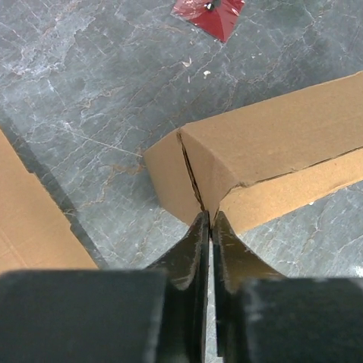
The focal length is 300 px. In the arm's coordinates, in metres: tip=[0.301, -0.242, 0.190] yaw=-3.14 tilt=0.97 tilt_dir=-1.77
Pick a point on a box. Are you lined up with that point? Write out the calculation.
Box: pixel (324, 143)
Where the gripper would land if lowered vertically: (167, 212)
Error right in the image ≈ 0.061 m
Error up in the image ≈ 0.041 m
Image right, in the arm's axes = (cos(yaw), sin(yaw)) = (cos(-3.14), sin(-3.14)) = (-1.000, -0.002)
Image up, in the arm's axes = (-sin(yaw), cos(yaw)) = (0.002, -1.000)
Move = error right × image right + error up × image up = 0.061 × (-1.000, -0.002) + 0.041 × (0.002, -1.000) = (-0.061, -0.041) m
Target = tip + move = (0.301, -0.242) + (-0.061, -0.041) = (0.240, -0.283) m
Distance to move = √((-0.061)² + (-0.041)²) = 0.073 m
Lined up (within 0.02 m)? 0.073 ≥ 0.02, so no
